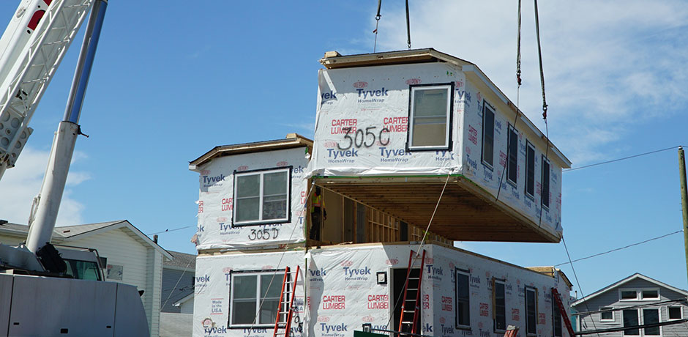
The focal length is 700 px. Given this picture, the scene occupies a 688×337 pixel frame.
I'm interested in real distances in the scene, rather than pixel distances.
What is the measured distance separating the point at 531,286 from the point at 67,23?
18.1 metres

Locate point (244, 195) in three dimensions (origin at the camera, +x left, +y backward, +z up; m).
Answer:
(3.13, -22.05, -0.84)

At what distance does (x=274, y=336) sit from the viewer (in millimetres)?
20156

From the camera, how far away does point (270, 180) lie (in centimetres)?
2178

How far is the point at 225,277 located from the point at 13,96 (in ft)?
31.1

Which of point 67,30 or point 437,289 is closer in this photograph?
point 67,30

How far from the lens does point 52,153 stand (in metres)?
14.3

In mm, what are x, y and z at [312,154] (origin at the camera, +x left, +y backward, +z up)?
(787, -17812, 342)

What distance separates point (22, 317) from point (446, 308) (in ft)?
35.1

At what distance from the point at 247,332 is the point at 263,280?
1626 millimetres

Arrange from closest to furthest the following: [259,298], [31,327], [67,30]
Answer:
[31,327] → [67,30] → [259,298]

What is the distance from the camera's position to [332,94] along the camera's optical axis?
17875 millimetres

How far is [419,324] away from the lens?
1939cm

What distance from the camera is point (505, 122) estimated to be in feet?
64.5

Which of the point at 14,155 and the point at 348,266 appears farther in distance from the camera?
the point at 348,266

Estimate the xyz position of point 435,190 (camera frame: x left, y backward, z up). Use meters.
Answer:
(-2.31, -17.86, -0.57)

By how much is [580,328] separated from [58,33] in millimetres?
45921

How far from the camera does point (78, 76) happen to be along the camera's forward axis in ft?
48.3

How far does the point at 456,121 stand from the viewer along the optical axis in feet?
55.0

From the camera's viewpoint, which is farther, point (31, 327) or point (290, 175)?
point (290, 175)

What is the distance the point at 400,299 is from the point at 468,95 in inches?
232

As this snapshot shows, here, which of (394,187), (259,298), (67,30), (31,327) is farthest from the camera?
(259,298)

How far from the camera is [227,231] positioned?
22047 mm
